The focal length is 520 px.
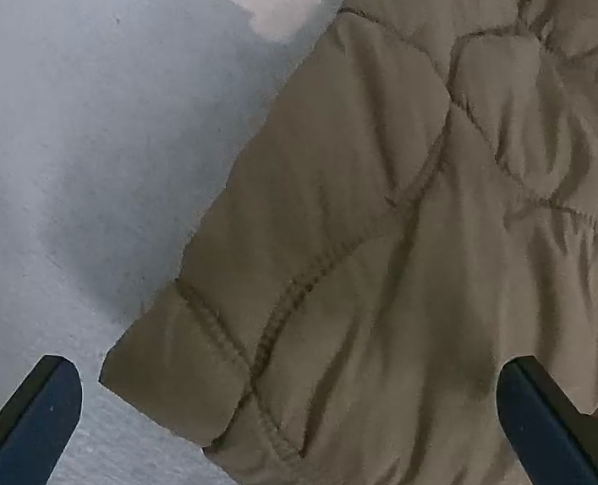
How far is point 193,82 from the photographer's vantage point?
0.701 feet

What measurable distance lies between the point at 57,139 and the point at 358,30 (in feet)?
0.386

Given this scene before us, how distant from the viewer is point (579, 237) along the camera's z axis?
0.138 m

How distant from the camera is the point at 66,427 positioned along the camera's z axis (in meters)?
0.101

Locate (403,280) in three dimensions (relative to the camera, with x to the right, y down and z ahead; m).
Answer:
(0.025, 0.009, 0.121)

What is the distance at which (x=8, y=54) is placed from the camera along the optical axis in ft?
0.595

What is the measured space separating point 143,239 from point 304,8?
0.156 m

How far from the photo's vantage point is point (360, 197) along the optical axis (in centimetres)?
12.4

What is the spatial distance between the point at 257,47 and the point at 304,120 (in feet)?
0.406

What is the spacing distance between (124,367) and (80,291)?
0.048 m

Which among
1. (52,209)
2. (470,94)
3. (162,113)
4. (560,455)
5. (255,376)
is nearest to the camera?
(560,455)

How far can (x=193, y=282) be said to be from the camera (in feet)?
0.397

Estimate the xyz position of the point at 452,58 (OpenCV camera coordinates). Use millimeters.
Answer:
(47, -56, 148)

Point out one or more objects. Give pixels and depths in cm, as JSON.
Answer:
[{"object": "quilted olive jacket", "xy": [505, 241], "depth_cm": 13.0}]

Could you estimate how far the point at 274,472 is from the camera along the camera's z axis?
123mm

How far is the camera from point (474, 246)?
5.01 inches

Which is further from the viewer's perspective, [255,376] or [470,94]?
[470,94]

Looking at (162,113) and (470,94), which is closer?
(470,94)
